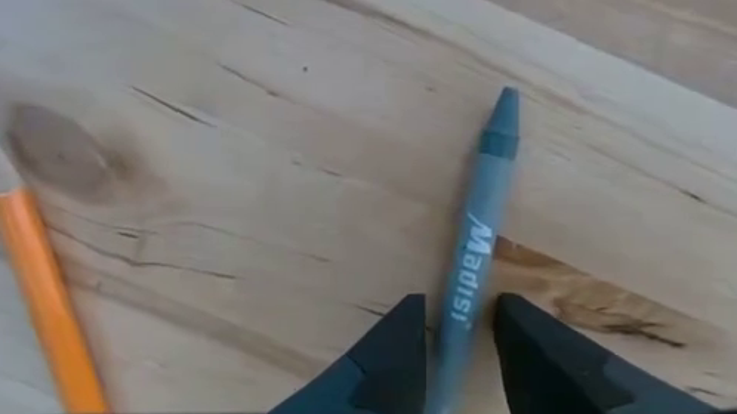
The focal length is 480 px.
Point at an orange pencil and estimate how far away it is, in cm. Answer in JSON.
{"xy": [42, 290], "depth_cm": 11.0}
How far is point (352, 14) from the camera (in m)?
0.10
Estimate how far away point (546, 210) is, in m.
0.10
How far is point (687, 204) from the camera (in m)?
0.10
